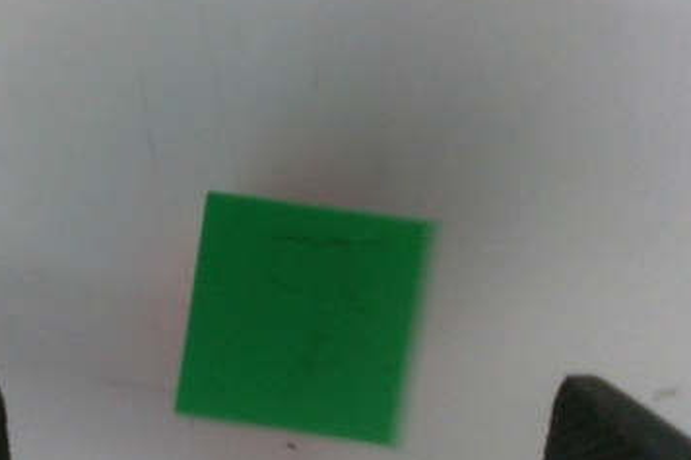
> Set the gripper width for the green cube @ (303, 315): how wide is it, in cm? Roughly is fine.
approx. 5 cm
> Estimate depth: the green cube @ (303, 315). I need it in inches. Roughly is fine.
approx. 8 in
